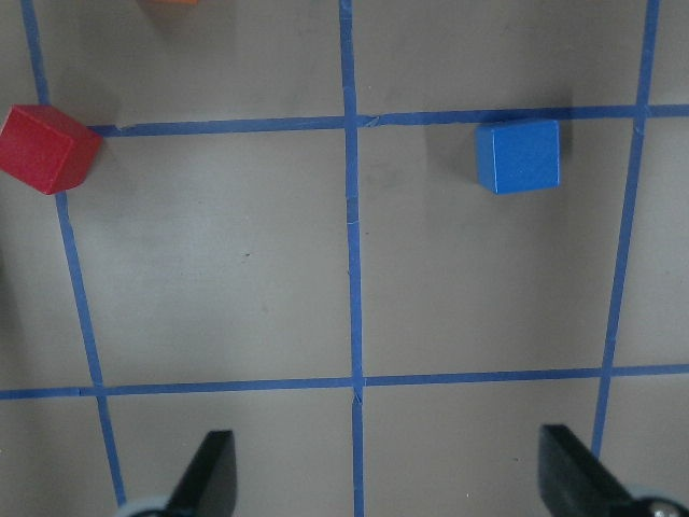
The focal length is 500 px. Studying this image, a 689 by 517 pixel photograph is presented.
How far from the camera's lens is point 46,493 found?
1.669ft

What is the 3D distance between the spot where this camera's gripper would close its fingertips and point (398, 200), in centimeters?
28.8

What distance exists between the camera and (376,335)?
462 millimetres

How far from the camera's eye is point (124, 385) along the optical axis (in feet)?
1.55

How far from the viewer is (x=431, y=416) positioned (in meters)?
0.49

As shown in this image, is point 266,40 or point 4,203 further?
point 4,203

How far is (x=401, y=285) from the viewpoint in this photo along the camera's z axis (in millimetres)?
448

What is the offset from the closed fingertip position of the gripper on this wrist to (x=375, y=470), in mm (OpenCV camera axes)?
(14, 158, 345)

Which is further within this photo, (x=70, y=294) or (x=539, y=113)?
(x=70, y=294)

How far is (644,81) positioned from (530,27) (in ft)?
0.34

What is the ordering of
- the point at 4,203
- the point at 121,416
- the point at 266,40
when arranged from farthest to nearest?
the point at 121,416 > the point at 4,203 > the point at 266,40

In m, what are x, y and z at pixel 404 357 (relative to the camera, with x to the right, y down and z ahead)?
(0.050, 0.096, 0.468)

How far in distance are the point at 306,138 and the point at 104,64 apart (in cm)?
16.8

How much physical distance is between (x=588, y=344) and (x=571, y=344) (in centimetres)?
1.6

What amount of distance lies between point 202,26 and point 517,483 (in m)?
0.52

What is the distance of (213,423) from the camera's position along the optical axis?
0.49 m

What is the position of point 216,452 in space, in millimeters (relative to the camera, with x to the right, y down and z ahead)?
(-35, 52, 130)

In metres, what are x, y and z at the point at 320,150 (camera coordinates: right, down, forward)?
(-0.025, -0.087, 0.413)

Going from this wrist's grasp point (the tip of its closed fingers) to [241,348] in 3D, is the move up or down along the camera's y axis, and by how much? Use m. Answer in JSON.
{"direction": "down", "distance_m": 0.027}

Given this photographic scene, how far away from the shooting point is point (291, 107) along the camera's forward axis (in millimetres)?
403

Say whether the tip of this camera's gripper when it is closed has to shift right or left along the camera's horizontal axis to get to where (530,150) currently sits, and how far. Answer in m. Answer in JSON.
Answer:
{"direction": "right", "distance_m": 0.121}

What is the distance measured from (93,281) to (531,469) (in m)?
0.46

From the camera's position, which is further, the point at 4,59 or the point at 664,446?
the point at 664,446

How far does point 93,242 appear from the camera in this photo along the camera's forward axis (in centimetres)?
43.4

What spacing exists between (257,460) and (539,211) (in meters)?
0.36

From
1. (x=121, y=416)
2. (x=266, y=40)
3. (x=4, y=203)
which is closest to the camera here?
(x=266, y=40)

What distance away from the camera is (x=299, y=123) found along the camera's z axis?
407 mm
